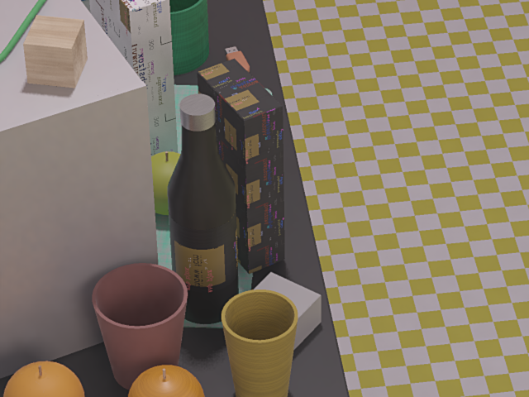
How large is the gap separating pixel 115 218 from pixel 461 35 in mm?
1716

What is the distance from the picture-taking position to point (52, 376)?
70.37 inches

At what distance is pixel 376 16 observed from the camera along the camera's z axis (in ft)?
11.484

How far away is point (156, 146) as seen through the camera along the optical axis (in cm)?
209.2

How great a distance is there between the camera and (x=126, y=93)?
1745 millimetres

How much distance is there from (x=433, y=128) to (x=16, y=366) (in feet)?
4.925

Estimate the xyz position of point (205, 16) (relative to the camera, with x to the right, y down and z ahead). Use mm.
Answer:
(-62, -190, 2195)

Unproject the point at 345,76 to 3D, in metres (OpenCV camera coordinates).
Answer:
(0.131, -0.195, 3.377)

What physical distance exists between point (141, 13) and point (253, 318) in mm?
333

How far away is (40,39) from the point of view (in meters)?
1.733

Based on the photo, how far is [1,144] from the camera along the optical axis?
1715 millimetres

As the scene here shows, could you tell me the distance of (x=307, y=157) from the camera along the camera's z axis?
322.3 cm

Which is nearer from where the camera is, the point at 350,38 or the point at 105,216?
the point at 105,216

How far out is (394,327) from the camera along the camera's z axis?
9.637 ft

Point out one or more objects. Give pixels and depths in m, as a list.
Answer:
- box (250, 159): 1.883 m
- cube (55, 51): 1.727 m

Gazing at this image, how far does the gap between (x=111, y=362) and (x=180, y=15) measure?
1.501 ft

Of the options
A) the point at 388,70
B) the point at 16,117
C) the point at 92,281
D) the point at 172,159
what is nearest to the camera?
the point at 16,117

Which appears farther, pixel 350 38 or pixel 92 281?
pixel 350 38
